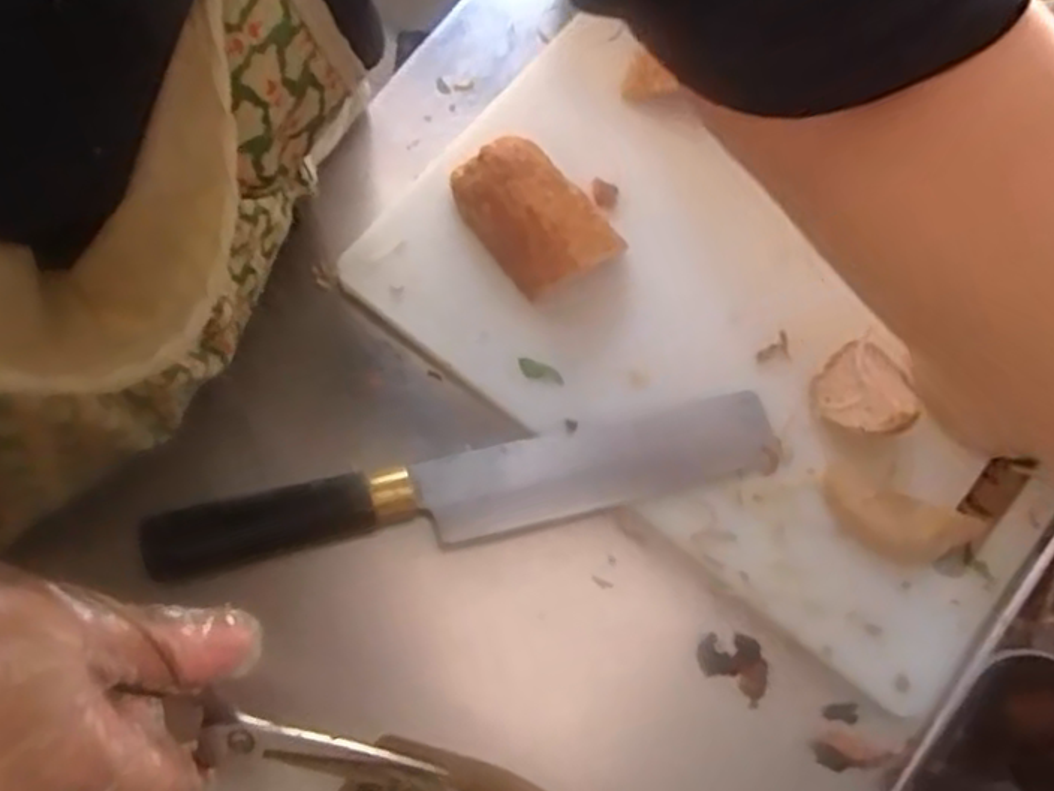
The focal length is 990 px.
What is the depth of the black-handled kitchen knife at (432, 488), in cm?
47.2
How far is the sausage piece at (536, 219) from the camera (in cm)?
50.8
